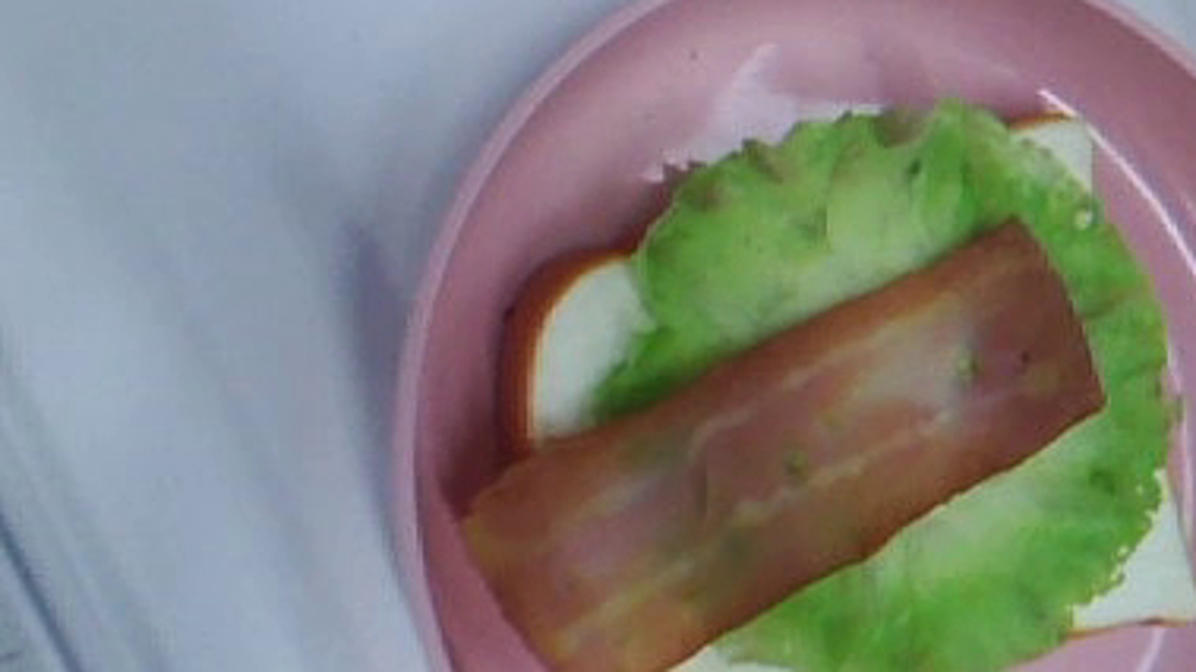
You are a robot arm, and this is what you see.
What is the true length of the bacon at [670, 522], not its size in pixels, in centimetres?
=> I'd say 12.3 cm.
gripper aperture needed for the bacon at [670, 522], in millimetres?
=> The bacon at [670, 522]: about 43 mm.
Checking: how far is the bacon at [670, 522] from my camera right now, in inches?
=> It's roughly 10.8 in from the lens.
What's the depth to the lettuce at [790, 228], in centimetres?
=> Roughly 29.1 cm.
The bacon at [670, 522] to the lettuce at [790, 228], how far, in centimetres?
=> That's roughly 6.1 cm.
